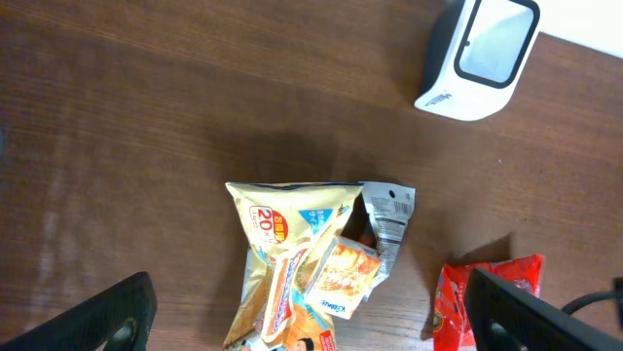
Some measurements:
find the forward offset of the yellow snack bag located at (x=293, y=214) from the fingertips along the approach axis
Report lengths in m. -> Something like 0.170 m.
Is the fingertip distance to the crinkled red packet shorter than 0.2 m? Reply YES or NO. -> NO
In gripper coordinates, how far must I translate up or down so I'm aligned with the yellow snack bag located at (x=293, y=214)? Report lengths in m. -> Shift 0.084 m down.
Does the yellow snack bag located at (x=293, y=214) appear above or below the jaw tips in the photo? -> The yellow snack bag located at (x=293, y=214) appears above the jaw tips in the photo.
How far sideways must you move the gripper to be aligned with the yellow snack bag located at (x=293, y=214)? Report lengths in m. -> Probably 0.017 m to the left.
